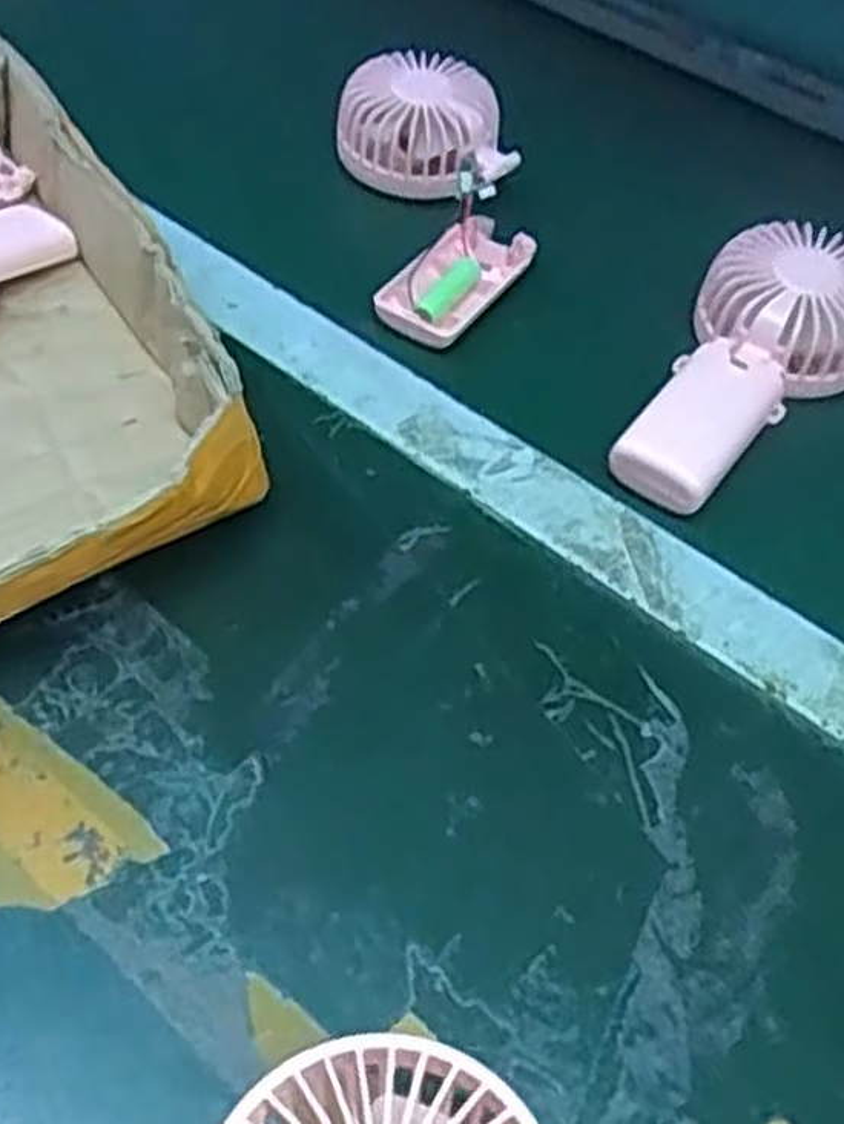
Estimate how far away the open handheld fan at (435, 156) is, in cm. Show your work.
Opposite edges: (383, 52), (452, 344)
Real size ≈ 15.3 cm
Size in pixels = √((452 − 383)² + (344 − 52)²) = 300 px
Focal length ≈ 1140 px
Depth = focal length × real size ÷ size in pixels = 1140 × 15.3 ÷ 300 = 58.1 cm
